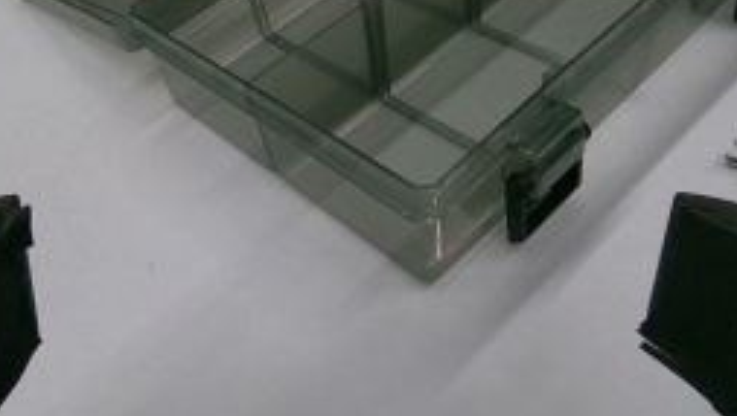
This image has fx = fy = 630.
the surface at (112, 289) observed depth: 18.2 centimetres
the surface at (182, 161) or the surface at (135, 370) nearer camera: the surface at (135, 370)
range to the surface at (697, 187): 18.5 centimetres
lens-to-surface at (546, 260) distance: 17.5 centimetres
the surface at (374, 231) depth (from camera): 17.7 centimetres
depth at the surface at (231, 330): 17.0 centimetres
